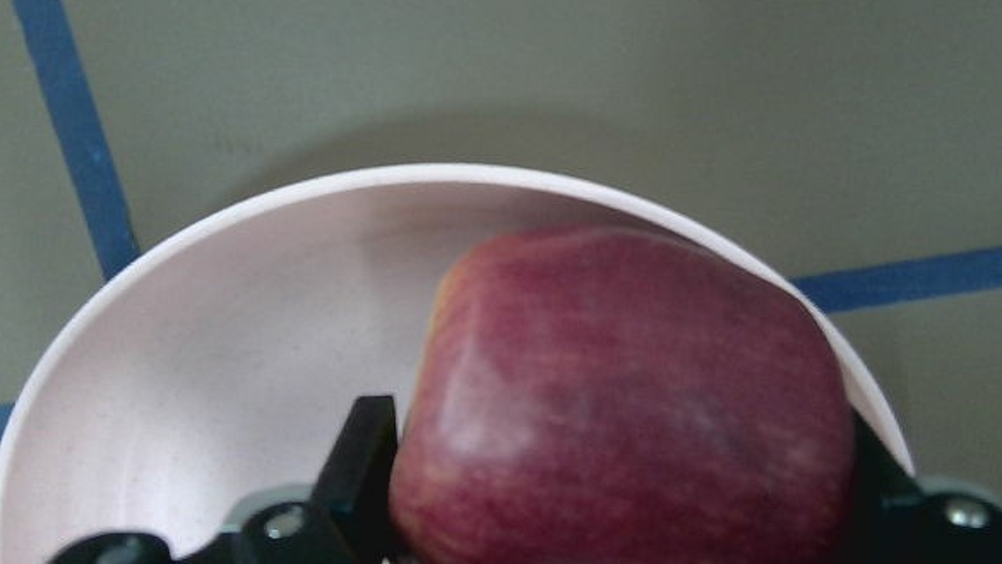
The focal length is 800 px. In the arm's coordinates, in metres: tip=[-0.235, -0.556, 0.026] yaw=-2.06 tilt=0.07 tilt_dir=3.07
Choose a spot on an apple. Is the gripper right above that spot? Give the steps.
Apple: pixel (620, 474)
Spot straight below the gripper: (595, 426)
Offset right in the image ≈ 0.000 m
Offset up in the image ≈ 0.019 m, ignoring height (the point only appears below the landing spot because of the viewpoint)
Image right, in the arm's axes = (cos(yaw), sin(yaw)) = (cos(-2.06), sin(-2.06)) = (-0.470, -0.883)
Image up, in the arm's axes = (-sin(yaw), cos(yaw)) = (0.883, -0.470)
Move = offset right × image right + offset up × image up = 0.000 × (-0.470, -0.883) + 0.019 × (0.883, -0.470) = (0.017, -0.009) m
New position = tip + move = (-0.235, -0.556) + (0.017, -0.009) = (-0.218, -0.565) m
Length of the move = √(0.017² + (-0.009)²) = 0.019 m
Lined up (within 0.02 m)? 0.019 < 0.02, so yes
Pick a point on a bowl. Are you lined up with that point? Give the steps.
Bowl: pixel (199, 388)
Spot straight below the gripper: (595, 426)
Offset right in the image ≈ -0.084 m
Offset up in the image ≈ 0.003 m
Image right, in the arm's axes = (cos(yaw), sin(yaw)) = (cos(-2.06), sin(-2.06)) = (-0.470, -0.883)
Image up, in the arm's axes = (-sin(yaw), cos(yaw)) = (0.883, -0.470)
Move = offset right × image right + offset up × image up = -0.084 × (-0.470, -0.883) + 0.003 × (0.883, -0.470) = (0.042, 0.073) m
New position = tip + move = (-0.235, -0.556) + (0.042, 0.073) = (-0.193, -0.483) m
Length of the move = √(0.042² + 0.073²) = 0.084 m
Lined up (within 0.02 m)? 0.084 ≥ 0.02, so no
